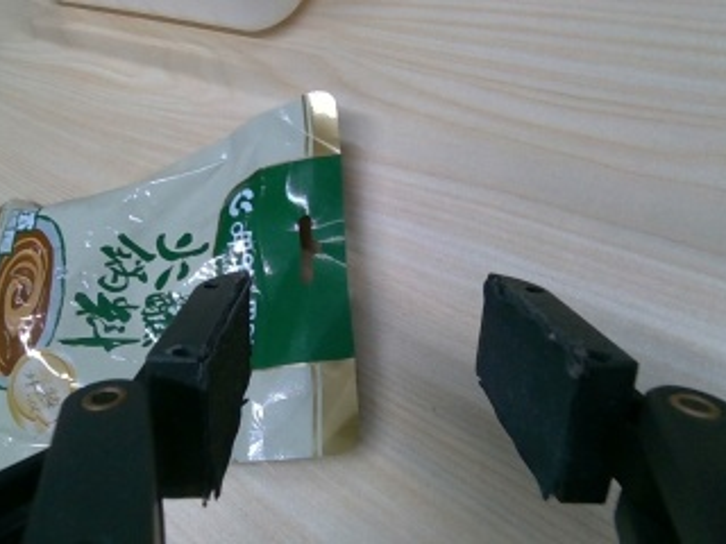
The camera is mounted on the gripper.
Query: What's the distance to the hang-hole seen at [307, 234] from the camera position?
Result: Approx. 16.5 cm.
Query: Estimate the distance from the camera to the surface at [332, 384].
Result: Approx. 14.7 cm.
Query: Depth reading at the surface at [668, 216]?
Result: Approx. 15.1 cm.
Query: If I'm looking through this camera, how far away is the surface at [237, 490]?
Result: Approx. 15.2 cm.
Query: I wonder if the surface at [520, 522] is further away from the camera than the surface at [457, 279].
Result: Nope.
